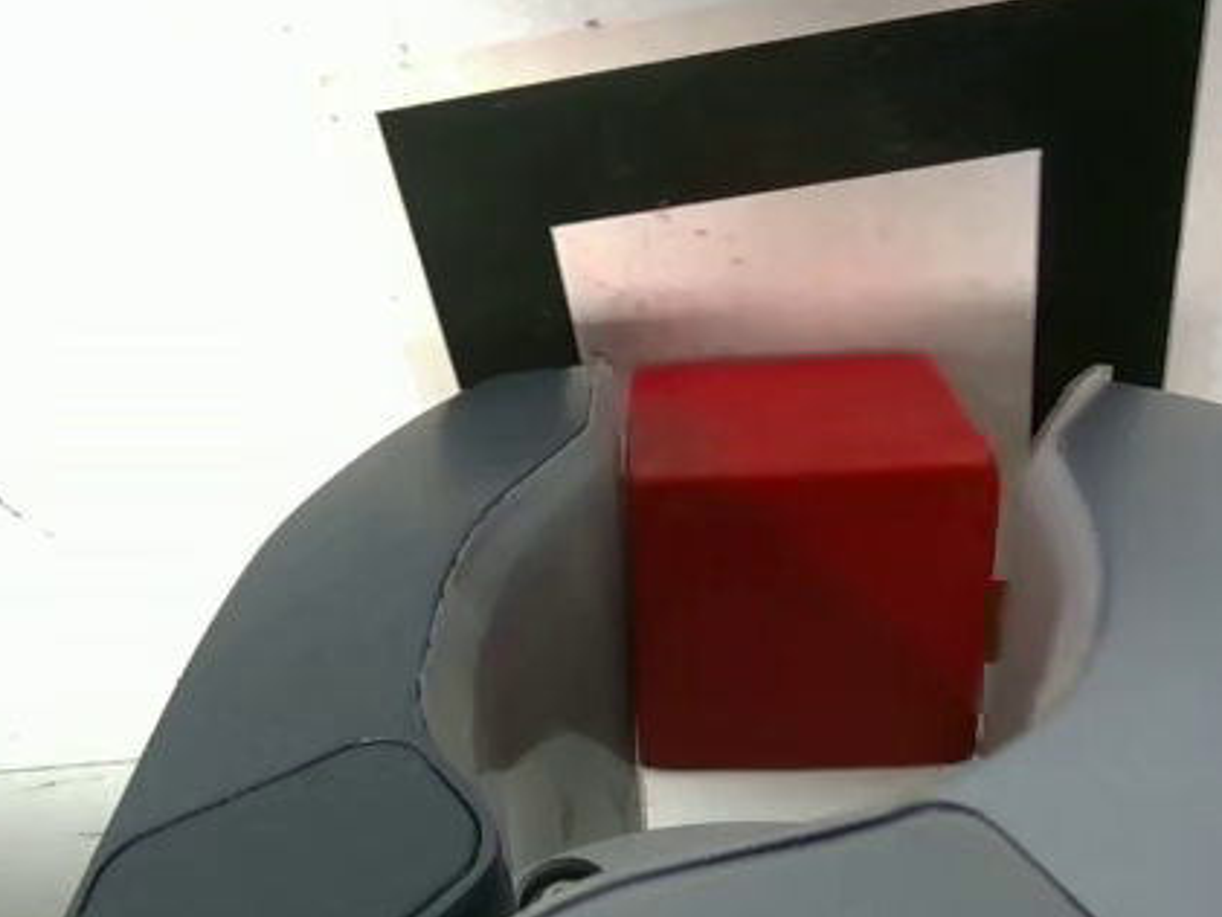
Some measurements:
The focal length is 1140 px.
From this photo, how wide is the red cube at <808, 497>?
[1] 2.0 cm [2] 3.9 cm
[2]
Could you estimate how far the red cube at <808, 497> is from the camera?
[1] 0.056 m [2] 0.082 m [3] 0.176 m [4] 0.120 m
[4]
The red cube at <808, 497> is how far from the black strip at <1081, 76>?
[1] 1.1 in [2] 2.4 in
[2]
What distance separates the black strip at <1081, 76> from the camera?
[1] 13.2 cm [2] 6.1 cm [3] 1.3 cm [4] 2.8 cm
[1]
